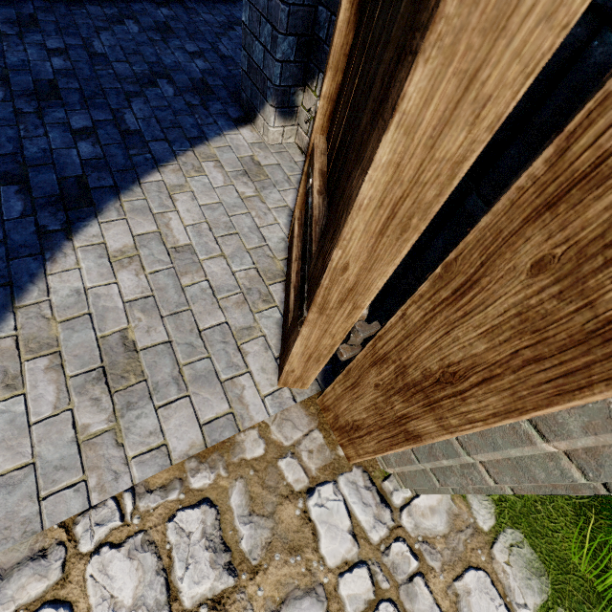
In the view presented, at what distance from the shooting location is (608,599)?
67.8 inches

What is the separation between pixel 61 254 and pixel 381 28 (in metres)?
2.28

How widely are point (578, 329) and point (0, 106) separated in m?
4.27

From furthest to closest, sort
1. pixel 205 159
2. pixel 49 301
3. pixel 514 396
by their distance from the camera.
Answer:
pixel 205 159
pixel 49 301
pixel 514 396

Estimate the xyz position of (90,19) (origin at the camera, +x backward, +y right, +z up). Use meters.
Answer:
(-3.83, -2.70, 3.58)

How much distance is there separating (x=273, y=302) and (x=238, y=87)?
3.08m

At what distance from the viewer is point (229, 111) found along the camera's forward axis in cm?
342

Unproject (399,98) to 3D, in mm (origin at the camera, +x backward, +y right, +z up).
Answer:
(-527, 161, 357)

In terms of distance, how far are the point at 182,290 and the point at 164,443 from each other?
0.99m

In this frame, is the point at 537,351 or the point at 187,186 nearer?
the point at 537,351

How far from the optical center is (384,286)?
53.1 inches

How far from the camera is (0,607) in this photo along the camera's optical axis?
1253mm

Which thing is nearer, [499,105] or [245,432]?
[499,105]

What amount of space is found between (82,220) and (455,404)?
2.68 metres

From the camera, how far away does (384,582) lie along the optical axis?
1554 mm

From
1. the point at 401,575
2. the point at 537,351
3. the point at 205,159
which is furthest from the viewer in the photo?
the point at 205,159

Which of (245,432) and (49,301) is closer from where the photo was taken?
(245,432)

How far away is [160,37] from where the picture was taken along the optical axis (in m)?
3.96

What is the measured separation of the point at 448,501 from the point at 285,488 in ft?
3.18

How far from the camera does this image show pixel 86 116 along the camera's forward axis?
9.45 ft

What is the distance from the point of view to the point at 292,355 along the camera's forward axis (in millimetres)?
1470

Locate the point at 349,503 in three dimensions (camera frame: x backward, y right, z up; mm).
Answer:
(-1704, 242, -1100)

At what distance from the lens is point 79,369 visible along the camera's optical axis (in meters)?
1.75
